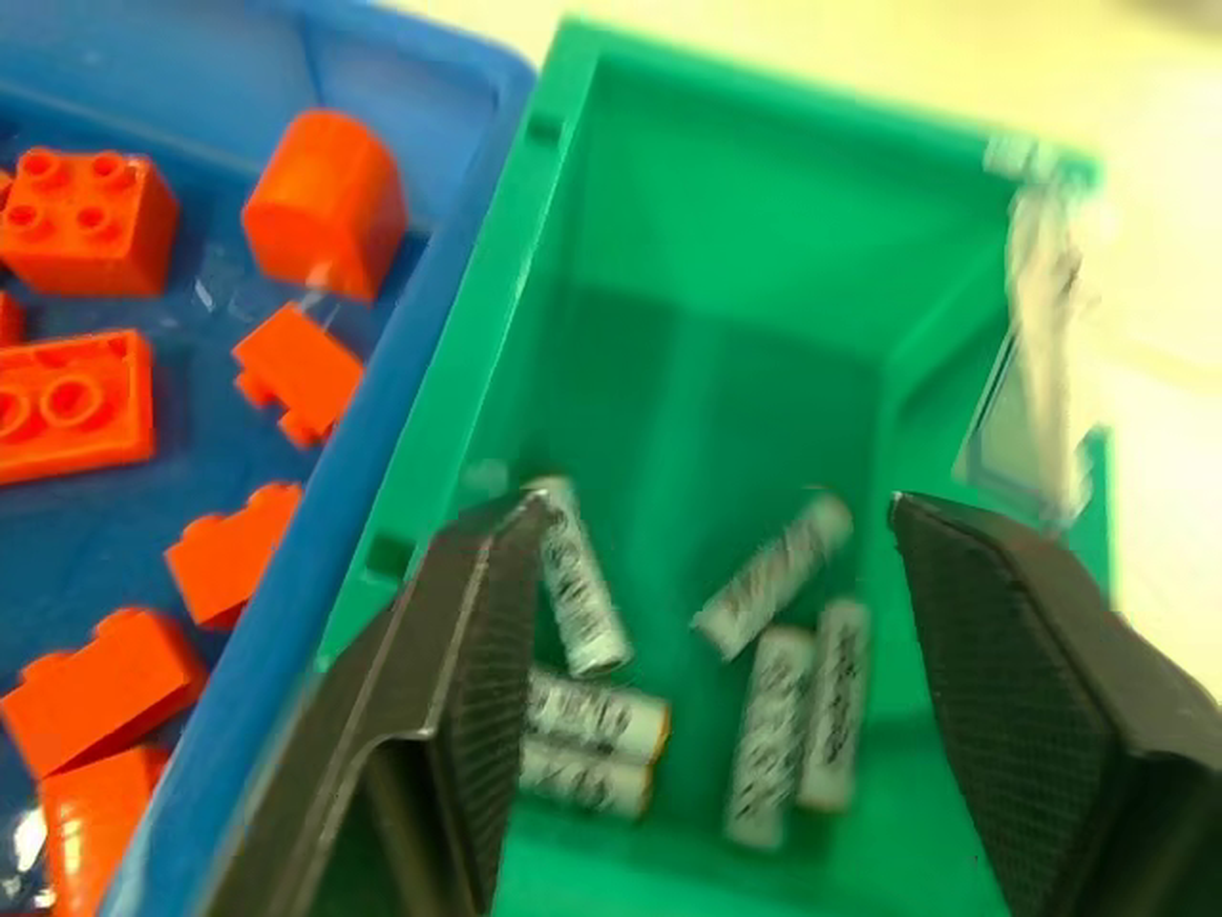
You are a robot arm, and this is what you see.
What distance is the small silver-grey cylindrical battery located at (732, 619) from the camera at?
Somewhere near 180 mm.
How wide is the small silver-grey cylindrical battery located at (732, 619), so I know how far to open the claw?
Roughly 14 mm.
